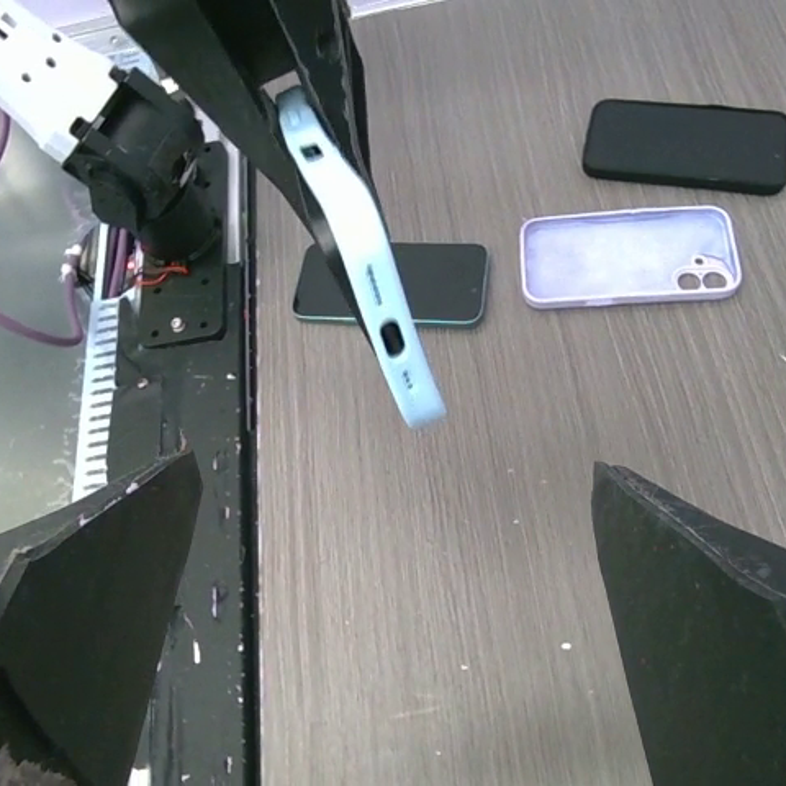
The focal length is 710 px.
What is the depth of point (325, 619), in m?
0.451
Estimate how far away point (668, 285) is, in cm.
50.5
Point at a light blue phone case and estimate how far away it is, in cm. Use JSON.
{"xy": [341, 192], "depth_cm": 17.5}
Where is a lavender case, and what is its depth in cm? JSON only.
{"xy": [654, 254], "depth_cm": 51.7}
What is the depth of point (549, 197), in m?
0.555
